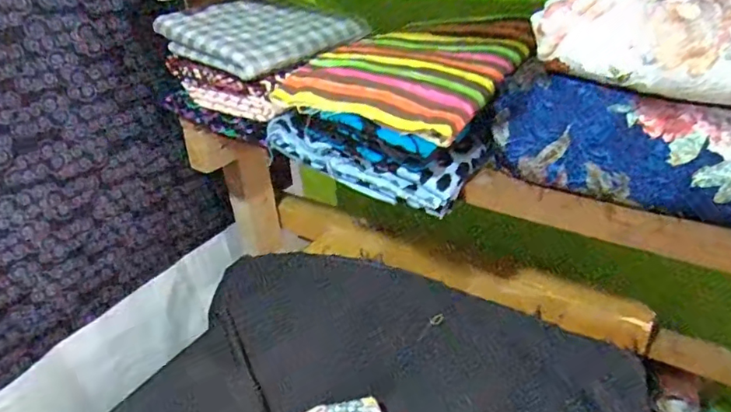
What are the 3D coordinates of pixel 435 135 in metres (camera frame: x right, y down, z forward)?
(0.060, -0.060, 0.471)

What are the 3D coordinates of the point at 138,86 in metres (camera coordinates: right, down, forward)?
(-0.289, -0.152, 0.698)

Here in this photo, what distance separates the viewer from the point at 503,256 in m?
0.703

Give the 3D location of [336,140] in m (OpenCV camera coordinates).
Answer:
(-0.027, -0.061, 0.515)

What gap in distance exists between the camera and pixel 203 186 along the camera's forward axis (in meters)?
0.831

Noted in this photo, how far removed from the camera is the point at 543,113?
46.1cm

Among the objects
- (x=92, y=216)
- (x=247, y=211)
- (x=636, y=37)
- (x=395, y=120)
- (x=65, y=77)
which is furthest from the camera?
(x=247, y=211)

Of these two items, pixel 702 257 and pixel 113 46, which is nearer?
pixel 702 257

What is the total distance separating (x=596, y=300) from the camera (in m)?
0.647

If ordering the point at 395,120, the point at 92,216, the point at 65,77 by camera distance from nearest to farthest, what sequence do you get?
1. the point at 395,120
2. the point at 65,77
3. the point at 92,216

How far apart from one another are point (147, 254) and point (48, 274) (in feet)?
0.453

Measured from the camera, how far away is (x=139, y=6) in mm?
668

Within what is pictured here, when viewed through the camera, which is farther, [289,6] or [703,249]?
[289,6]

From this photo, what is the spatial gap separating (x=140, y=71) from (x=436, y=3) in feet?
1.485

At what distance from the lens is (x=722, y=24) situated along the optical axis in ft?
1.251

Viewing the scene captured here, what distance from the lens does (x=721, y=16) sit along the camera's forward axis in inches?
15.01

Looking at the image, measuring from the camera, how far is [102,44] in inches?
25.73

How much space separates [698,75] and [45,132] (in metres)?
0.644

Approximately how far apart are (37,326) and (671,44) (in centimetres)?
72.1

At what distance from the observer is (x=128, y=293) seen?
30.23 inches

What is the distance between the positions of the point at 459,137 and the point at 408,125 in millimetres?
63

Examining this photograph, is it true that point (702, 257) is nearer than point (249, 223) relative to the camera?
Yes

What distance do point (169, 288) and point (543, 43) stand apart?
0.644 m
